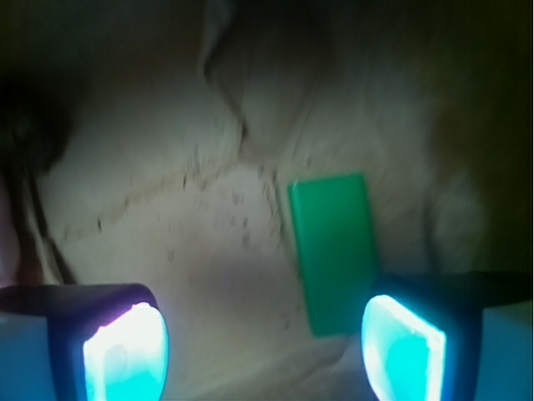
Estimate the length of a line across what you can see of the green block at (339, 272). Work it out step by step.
True span ≈ 6.8 cm
Edges: (326, 178), (349, 334)
Span in pixels = √((349 − 326)² + (334 − 178)²) = 158 px
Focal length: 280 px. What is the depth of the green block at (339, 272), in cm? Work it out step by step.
Depth = focal length × true span ÷ span in pixels = 280 × 6.8 ÷ 158 = 12.1 cm
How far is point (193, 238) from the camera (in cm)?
13.0
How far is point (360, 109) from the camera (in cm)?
12.3
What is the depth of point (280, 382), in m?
0.13
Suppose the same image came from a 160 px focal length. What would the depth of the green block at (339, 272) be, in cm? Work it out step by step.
Depth = focal length × true span ÷ span in pixels = 160 × 6.8 ÷ 158 = 6.9 cm
